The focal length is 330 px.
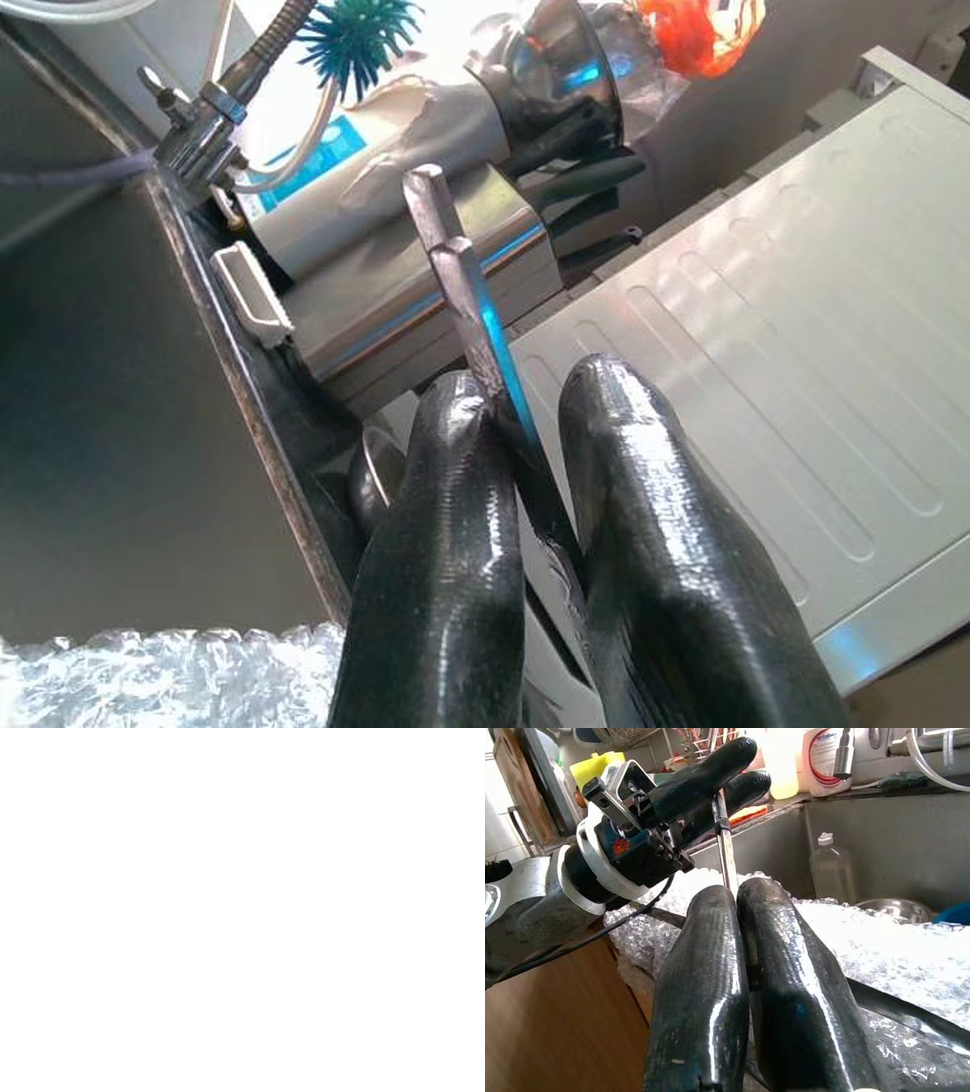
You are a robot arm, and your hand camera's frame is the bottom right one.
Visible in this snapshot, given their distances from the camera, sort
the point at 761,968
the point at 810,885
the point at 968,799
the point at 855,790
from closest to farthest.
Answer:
the point at 761,968 → the point at 968,799 → the point at 855,790 → the point at 810,885

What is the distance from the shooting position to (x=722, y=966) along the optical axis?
6.0 centimetres

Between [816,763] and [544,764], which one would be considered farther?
[816,763]

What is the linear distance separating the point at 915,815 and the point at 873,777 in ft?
0.467

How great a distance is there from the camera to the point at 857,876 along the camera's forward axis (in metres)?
0.656

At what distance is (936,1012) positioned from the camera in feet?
0.481

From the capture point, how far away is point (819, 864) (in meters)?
0.670

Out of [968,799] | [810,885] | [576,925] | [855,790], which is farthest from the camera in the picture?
[810,885]

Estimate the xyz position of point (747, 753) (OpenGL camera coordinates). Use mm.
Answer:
(10, 84, -175)

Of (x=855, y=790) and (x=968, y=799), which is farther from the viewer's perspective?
(x=855, y=790)

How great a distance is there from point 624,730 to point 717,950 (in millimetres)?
896

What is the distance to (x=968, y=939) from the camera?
160mm

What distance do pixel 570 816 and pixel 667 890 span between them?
0.387m

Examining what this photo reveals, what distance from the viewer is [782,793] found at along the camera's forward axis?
0.772 meters

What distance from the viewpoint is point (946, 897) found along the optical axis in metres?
0.558

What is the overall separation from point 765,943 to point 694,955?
14 mm

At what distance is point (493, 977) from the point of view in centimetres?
24.3

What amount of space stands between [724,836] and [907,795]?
1.681 feet

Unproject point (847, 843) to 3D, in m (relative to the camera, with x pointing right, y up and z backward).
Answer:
(0.242, 0.133, -0.665)

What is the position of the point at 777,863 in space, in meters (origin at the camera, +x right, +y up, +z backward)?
(0.104, 0.096, -0.686)

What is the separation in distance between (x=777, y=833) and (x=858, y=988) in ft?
1.792

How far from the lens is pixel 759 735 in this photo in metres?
0.742

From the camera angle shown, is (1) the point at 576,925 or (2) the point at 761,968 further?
(1) the point at 576,925
